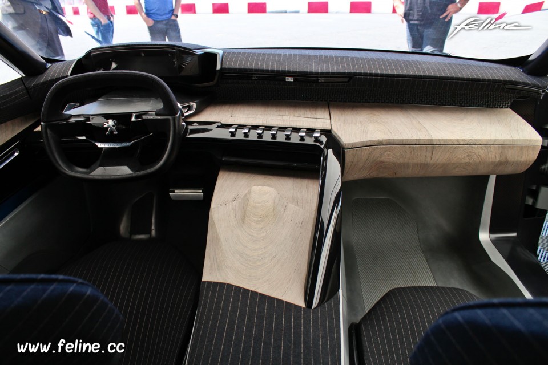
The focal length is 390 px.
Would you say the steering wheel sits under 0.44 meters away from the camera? No.
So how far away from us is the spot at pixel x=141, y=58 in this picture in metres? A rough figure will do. 1.10 meters.
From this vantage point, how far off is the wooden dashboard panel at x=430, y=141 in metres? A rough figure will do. 1.02 meters.
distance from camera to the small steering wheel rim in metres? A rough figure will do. 0.94 meters.
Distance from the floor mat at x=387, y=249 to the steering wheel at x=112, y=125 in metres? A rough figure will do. 1.05 meters.
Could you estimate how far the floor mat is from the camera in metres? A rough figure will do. 1.46 meters.
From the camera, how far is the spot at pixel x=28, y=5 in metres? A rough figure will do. 1.33 meters.
